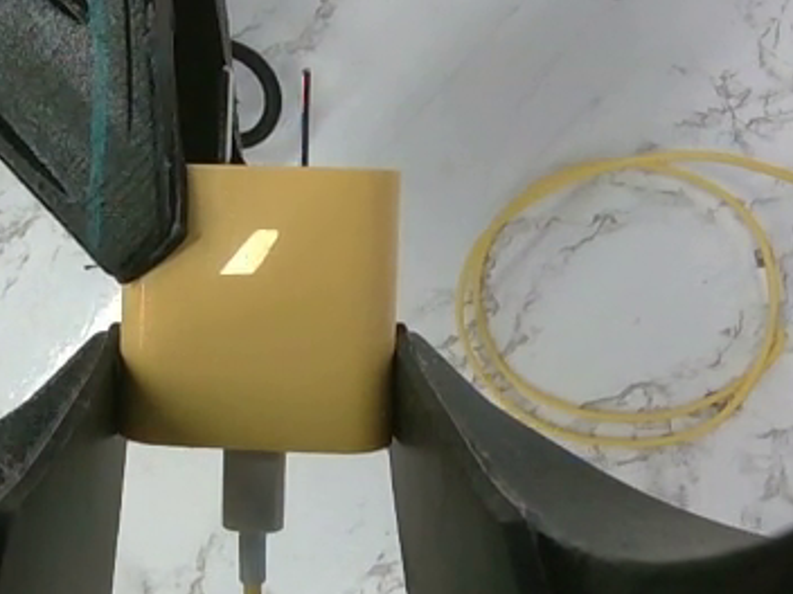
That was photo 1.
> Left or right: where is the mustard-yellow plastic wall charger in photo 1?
Left
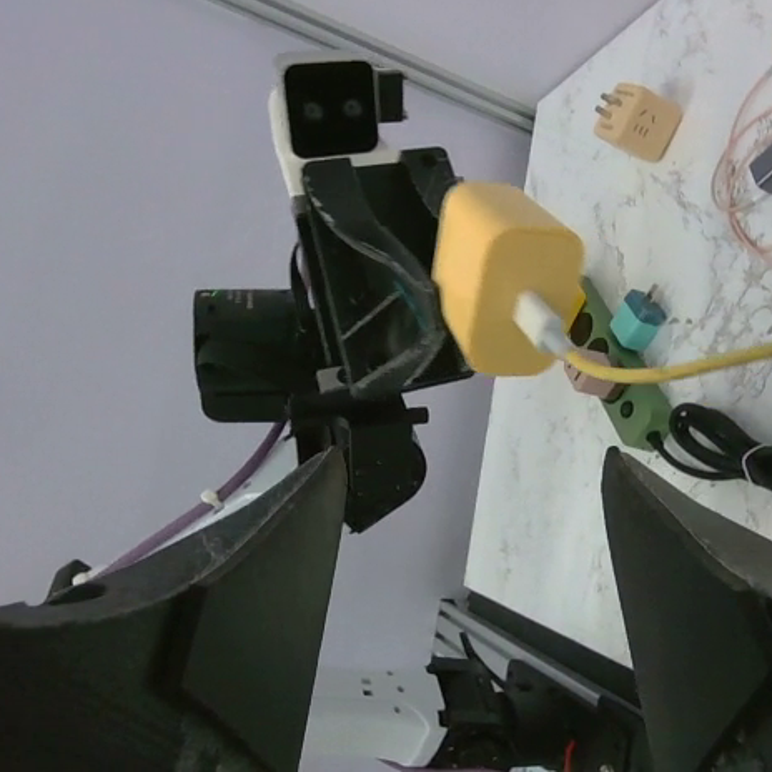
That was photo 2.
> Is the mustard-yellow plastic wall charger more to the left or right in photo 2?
Right
